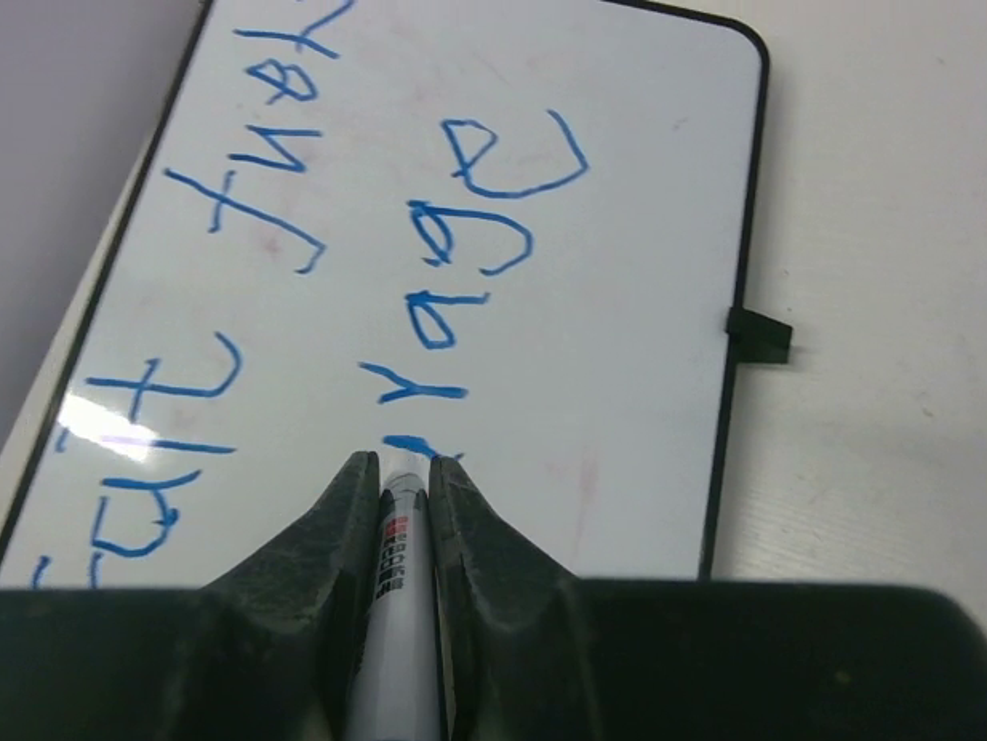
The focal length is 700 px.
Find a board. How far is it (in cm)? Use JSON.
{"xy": [424, 268], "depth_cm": 32.8}
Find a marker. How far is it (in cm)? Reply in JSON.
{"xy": [391, 736], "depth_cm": 7.0}
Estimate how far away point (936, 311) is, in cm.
31.0
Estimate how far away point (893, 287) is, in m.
0.322
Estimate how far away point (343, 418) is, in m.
0.309
